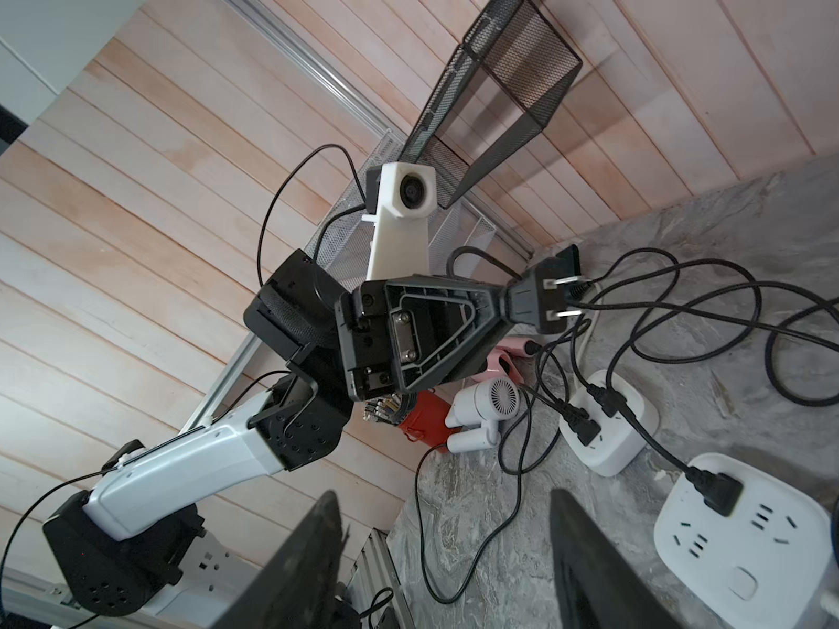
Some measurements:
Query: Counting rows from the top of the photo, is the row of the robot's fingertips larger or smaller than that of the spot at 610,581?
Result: smaller
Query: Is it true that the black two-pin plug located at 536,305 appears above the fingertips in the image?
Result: yes
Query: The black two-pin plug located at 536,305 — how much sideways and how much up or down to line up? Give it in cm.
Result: 3.8 right, 2.0 up
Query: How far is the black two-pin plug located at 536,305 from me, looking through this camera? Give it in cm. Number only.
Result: 15.7
